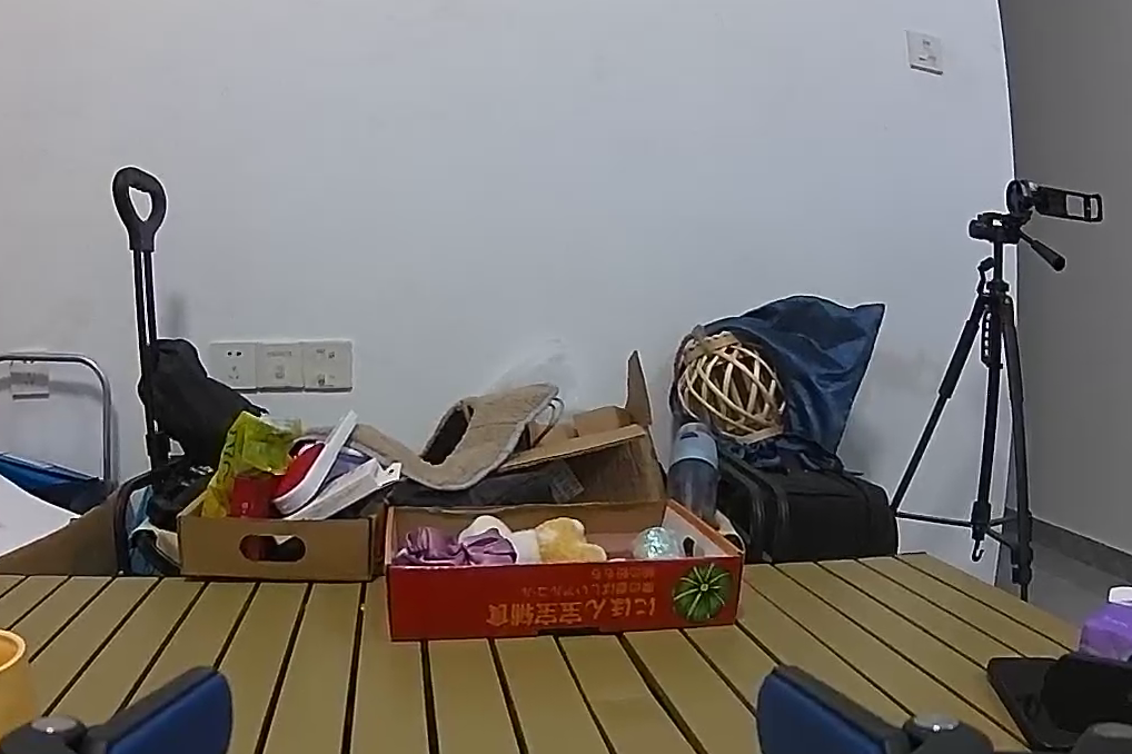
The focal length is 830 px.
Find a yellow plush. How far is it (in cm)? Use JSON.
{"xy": [559, 538], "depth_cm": 84.7}
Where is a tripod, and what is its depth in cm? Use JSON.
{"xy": [992, 328], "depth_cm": 124.4}
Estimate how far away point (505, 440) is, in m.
1.096
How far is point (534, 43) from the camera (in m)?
1.384
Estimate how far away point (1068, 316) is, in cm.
227.8
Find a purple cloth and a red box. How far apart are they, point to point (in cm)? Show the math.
Purple cloth: pixel (424, 549), depth: about 77.4 cm
Red box: pixel (529, 599), depth: about 73.2 cm
Gap across the image: about 10.5 cm
Depth gap = 77.4 - 73.2 = 4.2 cm
Distance = sqrt(gap across the image^2 + depth gap^2) = sqrt(10.5^2 + 4.2^2) = 11.3 cm
